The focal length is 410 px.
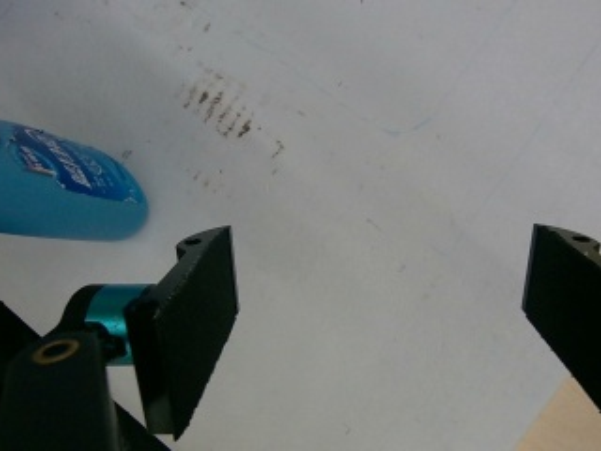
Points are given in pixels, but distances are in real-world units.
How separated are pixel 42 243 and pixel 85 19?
0.20 metres

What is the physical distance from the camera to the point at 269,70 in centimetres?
34.1

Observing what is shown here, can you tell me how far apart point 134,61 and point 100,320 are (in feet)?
1.13

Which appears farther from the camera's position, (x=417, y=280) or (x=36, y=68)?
(x=36, y=68)

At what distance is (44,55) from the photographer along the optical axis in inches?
14.90

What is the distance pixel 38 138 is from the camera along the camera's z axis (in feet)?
0.85

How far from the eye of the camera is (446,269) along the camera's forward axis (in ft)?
1.00

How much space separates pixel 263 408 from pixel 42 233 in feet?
0.65

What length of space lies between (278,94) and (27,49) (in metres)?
0.23

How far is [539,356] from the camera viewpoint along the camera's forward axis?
28.9 centimetres

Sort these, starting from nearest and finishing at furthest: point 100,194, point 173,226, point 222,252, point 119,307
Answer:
point 119,307 < point 222,252 < point 100,194 < point 173,226

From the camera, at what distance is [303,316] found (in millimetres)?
322

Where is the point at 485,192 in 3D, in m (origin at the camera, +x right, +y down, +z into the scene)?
(0.143, -0.026, 0.304)

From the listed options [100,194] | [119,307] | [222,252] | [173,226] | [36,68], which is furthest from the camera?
[36,68]

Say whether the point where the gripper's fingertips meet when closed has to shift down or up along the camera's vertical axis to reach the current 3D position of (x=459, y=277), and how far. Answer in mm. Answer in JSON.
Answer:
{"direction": "down", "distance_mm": 33}

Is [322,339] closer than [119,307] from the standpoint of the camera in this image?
No

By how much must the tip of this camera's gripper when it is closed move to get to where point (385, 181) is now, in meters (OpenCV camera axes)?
(0.049, -0.041, 0.207)

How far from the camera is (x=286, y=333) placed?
1.061 ft

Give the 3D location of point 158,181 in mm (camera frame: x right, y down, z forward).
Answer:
(-116, -37, 351)

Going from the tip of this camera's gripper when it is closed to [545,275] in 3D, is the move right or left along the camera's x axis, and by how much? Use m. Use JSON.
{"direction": "right", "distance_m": 0.042}

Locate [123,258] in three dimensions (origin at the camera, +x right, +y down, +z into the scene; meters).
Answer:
(-0.145, 0.027, 0.351)

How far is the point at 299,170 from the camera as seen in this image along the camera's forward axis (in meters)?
0.33

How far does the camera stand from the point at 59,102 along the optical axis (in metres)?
0.37

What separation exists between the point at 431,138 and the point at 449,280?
113 mm

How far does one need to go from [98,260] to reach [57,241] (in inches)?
1.61

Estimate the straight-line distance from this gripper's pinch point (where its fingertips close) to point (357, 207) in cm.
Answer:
21.2

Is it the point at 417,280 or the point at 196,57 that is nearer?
the point at 417,280
